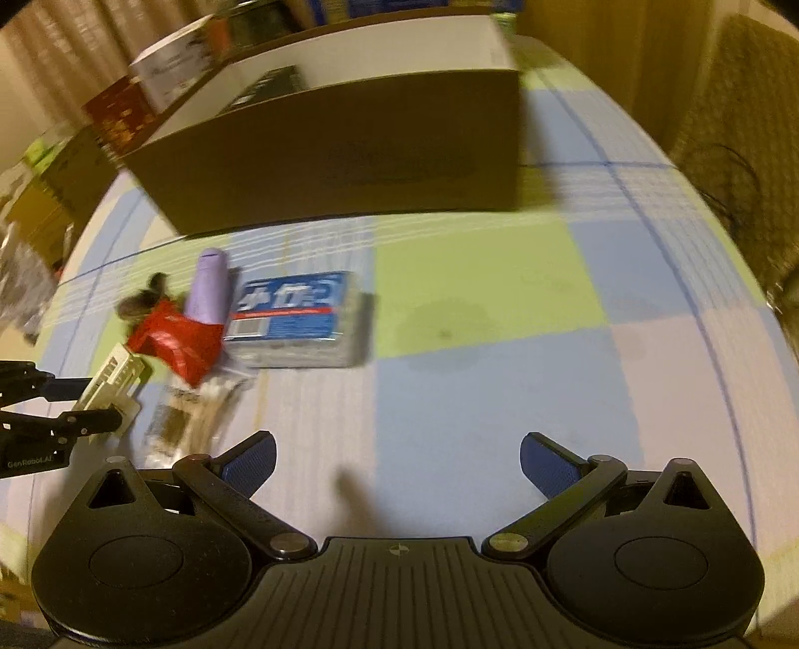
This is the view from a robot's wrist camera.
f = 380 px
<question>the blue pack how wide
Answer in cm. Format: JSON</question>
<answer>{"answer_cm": 5.7}</answer>
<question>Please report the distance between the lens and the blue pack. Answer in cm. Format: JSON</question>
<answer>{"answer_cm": 21.4}</answer>
